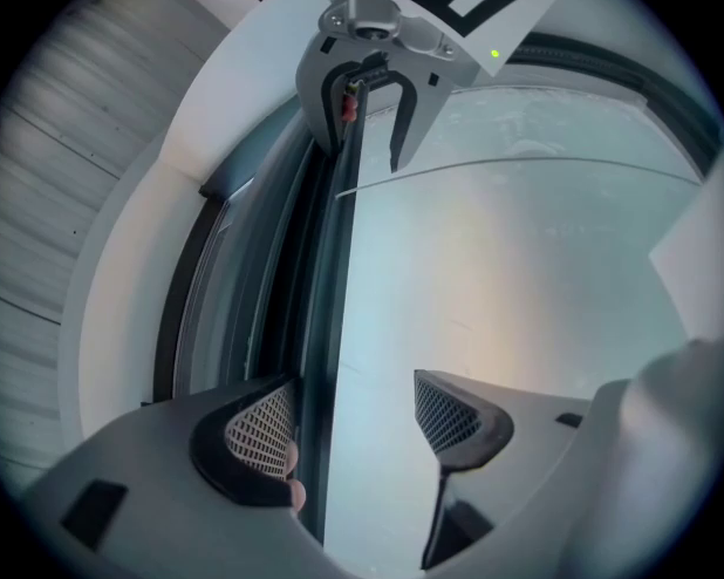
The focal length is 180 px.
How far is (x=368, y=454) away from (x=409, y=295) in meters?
0.155

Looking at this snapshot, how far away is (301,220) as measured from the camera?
11.0cm

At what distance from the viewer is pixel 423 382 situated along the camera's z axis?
3.30 inches

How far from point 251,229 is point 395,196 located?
17.3 cm

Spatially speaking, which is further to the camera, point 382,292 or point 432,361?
point 382,292

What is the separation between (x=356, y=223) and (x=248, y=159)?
1.848ft

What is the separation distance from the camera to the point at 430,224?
175 mm

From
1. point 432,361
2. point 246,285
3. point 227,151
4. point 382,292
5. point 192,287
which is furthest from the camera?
point 192,287

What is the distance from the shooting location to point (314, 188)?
118 mm

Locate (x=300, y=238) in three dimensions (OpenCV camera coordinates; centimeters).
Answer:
(-3.9, -3.3, 10.7)

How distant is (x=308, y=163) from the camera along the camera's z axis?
0.392 feet

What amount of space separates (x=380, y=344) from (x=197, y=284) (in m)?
0.751

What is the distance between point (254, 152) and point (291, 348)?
65.4 cm

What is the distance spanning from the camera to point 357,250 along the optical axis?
0.204 meters

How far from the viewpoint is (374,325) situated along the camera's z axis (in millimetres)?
168

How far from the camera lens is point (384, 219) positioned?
0.200m

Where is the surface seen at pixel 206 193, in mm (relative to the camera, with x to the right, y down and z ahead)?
(-699, -436, 585)

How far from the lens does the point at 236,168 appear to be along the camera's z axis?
48.1cm

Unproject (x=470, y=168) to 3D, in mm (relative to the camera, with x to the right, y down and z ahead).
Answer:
(134, -150, 175)

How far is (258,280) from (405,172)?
8.91 inches

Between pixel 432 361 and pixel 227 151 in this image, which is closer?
pixel 432 361

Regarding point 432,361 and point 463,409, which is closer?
point 463,409

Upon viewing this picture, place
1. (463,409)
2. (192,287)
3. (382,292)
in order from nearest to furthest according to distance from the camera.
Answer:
1. (463,409)
2. (382,292)
3. (192,287)
